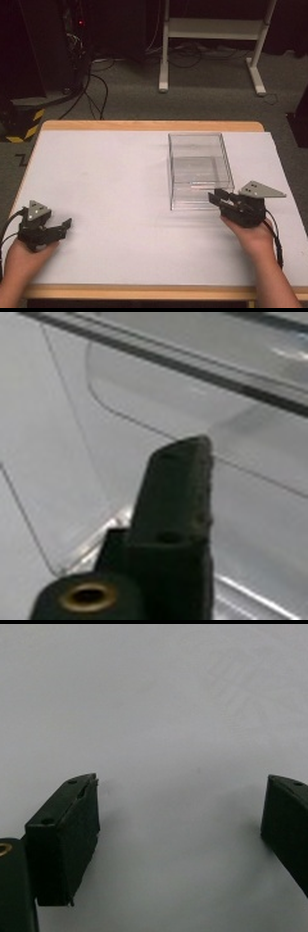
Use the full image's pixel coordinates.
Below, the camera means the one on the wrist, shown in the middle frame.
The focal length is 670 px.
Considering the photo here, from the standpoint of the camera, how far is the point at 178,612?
0.247 ft

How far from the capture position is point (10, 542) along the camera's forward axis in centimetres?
24.9

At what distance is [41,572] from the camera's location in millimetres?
234

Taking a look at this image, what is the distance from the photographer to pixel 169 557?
0.243 ft

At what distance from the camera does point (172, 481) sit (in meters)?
0.090

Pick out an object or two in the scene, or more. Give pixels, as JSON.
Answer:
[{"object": "tab-like feature", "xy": [266, 435]}]
